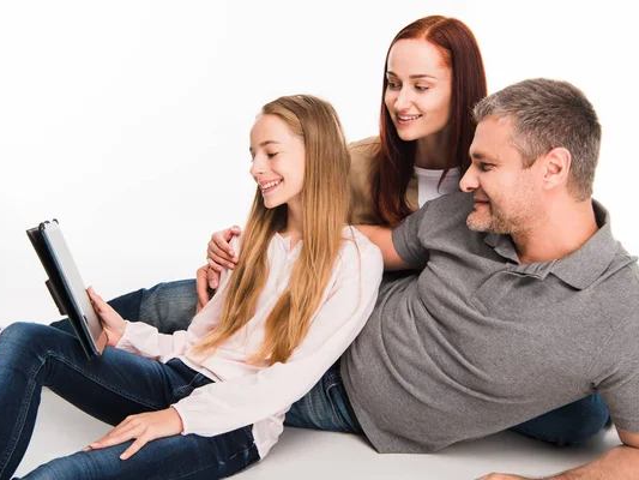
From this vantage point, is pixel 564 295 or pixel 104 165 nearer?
pixel 564 295

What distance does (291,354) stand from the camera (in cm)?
257

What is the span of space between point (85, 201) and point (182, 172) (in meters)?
0.58

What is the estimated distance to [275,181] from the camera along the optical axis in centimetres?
277

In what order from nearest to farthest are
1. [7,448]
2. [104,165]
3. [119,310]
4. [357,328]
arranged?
[7,448]
[357,328]
[119,310]
[104,165]

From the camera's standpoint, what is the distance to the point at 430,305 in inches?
104

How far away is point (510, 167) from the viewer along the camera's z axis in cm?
250

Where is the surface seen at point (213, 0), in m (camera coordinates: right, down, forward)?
(-0.63, -1.43, 5.57)

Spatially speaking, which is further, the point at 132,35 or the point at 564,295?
the point at 132,35

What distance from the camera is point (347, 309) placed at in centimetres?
263

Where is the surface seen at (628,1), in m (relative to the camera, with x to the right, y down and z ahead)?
(1.82, -1.40, 5.51)

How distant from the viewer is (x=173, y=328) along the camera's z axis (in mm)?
3262

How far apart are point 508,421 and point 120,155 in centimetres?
341

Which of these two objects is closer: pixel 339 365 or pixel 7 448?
pixel 7 448

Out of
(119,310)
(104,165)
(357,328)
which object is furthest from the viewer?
(104,165)

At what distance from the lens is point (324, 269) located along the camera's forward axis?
105 inches

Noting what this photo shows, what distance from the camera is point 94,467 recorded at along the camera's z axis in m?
2.22

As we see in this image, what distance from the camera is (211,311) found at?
2.90 meters

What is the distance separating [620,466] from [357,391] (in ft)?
2.47

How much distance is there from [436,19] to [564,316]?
114cm

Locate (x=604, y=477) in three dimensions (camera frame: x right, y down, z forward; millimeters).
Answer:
(715, 593, 2347)

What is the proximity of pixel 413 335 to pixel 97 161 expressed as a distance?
10.5 feet

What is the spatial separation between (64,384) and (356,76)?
337cm
